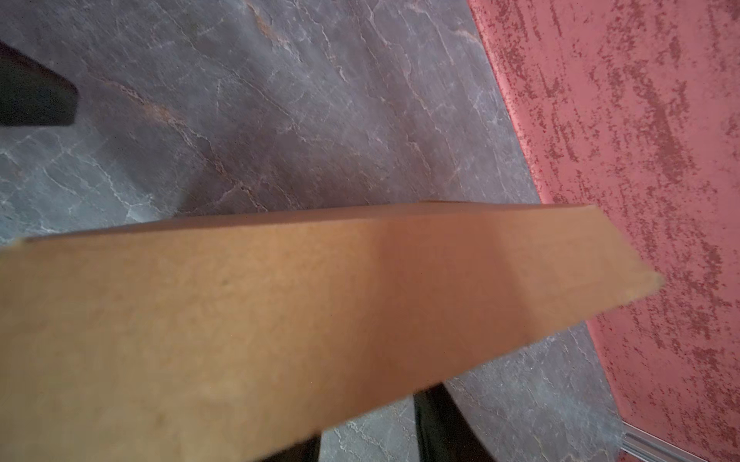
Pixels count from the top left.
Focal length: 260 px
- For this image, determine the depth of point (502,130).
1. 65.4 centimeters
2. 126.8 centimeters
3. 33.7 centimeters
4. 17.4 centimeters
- 3
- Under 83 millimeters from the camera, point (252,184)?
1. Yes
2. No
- 2
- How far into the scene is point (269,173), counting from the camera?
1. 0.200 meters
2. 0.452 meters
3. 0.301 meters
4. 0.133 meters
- 1
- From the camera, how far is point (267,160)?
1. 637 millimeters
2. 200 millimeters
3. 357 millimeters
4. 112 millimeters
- 2
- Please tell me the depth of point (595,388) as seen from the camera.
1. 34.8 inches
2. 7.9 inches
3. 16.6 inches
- 3
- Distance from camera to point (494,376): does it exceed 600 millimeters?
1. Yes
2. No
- 2
